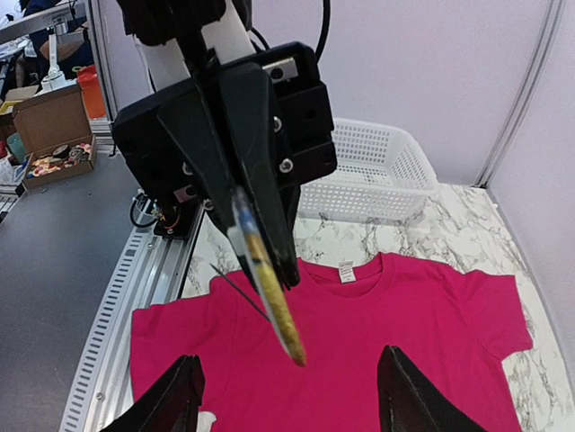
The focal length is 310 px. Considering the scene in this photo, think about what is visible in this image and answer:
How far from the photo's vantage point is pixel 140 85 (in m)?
0.644

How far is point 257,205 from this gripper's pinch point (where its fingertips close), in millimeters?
55

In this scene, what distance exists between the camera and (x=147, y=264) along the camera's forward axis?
49.3 cm

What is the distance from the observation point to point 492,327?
0.432 meters

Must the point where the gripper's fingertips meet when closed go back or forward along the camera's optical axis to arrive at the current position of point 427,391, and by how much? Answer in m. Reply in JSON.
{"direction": "back", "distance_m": 0.030}

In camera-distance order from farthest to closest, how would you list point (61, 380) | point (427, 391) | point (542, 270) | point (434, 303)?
point (542, 270), point (434, 303), point (61, 380), point (427, 391)

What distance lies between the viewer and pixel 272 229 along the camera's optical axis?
8.7 centimetres

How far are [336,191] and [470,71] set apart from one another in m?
0.458

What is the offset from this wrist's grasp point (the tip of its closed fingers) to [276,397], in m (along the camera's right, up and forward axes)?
(-0.006, -0.185, 0.260)

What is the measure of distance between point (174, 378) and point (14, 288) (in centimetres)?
58.3

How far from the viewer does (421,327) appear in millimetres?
437

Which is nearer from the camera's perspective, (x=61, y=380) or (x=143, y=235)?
(x=61, y=380)

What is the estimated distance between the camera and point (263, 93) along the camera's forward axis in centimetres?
10.8

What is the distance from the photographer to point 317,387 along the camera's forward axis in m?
0.366

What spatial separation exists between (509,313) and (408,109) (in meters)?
0.506

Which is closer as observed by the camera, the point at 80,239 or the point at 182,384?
the point at 182,384

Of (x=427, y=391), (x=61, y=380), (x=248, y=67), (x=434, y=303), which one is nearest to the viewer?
(x=427, y=391)

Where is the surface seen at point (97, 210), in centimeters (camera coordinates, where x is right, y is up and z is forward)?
(-38.2, 0.8, 57.2)

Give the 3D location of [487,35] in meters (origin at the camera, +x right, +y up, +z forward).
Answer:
(0.468, 0.403, 0.510)

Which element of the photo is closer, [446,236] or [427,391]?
[427,391]

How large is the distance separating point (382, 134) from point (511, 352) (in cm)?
55.1

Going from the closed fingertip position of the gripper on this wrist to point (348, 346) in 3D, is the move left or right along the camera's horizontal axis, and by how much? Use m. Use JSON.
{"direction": "right", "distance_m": 0.097}

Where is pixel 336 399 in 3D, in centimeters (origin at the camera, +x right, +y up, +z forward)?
(7.4, -24.4, 35.5)

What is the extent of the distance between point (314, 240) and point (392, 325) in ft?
0.672

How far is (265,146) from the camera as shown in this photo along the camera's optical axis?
3.82 inches

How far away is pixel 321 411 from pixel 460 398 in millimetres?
214

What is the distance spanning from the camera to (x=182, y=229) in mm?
547
